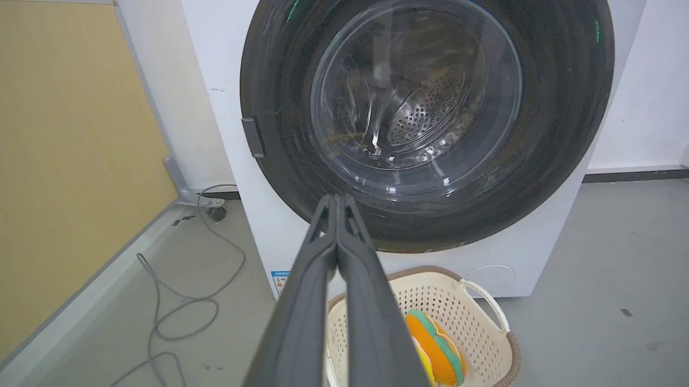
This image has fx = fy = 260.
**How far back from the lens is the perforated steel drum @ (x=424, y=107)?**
429mm

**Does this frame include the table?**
no

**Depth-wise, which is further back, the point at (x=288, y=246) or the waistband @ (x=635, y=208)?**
no waistband in view

